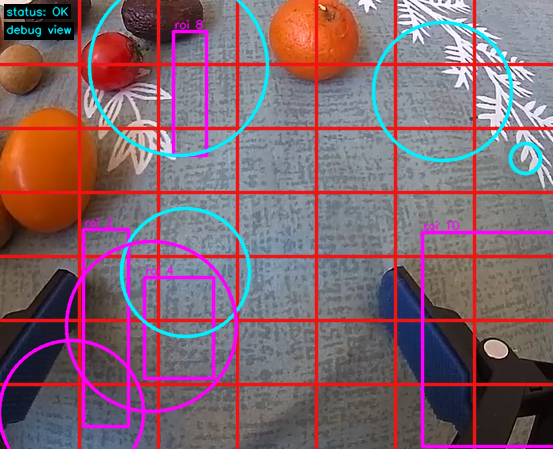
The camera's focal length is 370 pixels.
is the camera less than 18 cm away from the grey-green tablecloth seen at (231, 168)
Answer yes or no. yes
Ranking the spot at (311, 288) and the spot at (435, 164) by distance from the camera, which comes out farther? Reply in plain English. Between the spot at (311, 288) and the spot at (435, 164), the greater distance from the camera belongs to the spot at (435, 164).
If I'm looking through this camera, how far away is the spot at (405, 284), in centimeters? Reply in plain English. In camera coordinates, the spot at (405, 284) has a depth of 10.2 cm.
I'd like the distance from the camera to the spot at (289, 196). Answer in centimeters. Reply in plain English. Measured from the camera, the spot at (289, 196) is 12.9 cm away.
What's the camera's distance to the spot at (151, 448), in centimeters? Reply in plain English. The spot at (151, 448) is at a depth of 9.0 cm.
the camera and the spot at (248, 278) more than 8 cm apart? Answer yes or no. yes
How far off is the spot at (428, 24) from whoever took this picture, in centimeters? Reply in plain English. From the viewpoint of this photo, the spot at (428, 24) is 17.7 cm away.
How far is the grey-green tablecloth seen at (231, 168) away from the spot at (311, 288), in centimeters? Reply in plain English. The real-world distance between the grey-green tablecloth seen at (231, 168) and the spot at (311, 288) is approximately 5.2 cm.
